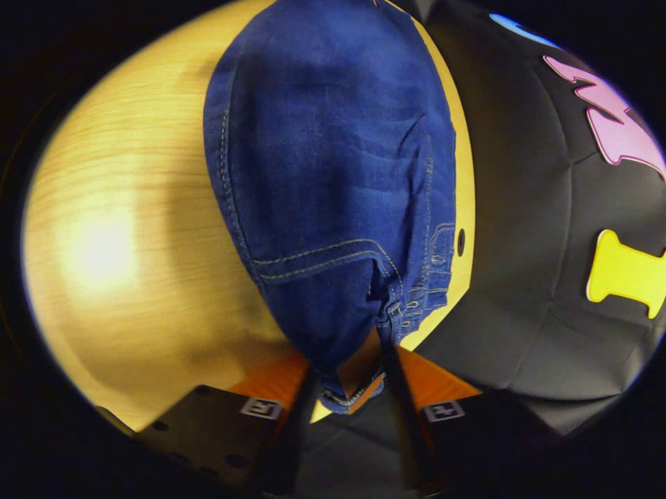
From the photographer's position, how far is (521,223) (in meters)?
0.328

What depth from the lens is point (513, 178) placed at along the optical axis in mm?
316

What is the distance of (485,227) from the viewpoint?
16.03 inches

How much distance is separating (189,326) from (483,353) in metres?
0.580

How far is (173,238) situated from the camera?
0.072 metres

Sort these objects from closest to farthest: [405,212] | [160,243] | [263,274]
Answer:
[160,243] → [263,274] → [405,212]

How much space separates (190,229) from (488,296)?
548mm

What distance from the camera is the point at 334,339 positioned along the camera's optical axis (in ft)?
0.337

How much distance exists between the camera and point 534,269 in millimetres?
313

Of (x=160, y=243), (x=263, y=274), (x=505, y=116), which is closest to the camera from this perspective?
(x=160, y=243)

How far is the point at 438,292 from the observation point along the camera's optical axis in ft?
0.875

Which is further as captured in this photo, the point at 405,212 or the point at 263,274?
the point at 405,212

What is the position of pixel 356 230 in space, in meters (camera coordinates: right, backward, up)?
(0.012, -0.113, 0.011)

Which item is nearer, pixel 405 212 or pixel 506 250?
pixel 405 212

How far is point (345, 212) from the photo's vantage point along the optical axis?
0.107m

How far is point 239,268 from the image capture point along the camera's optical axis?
0.095 metres

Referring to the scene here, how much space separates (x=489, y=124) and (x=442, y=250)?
1.262 ft

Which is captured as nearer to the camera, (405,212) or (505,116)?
(405,212)

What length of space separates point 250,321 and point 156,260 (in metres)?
0.056

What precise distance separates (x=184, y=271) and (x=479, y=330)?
0.569 m

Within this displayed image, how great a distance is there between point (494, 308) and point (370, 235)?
1.539 feet

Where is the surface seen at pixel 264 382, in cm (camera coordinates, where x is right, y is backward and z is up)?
(-3.1, -7.7, -6.5)

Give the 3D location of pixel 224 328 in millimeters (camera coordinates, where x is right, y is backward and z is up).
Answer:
(-52, -91, -42)
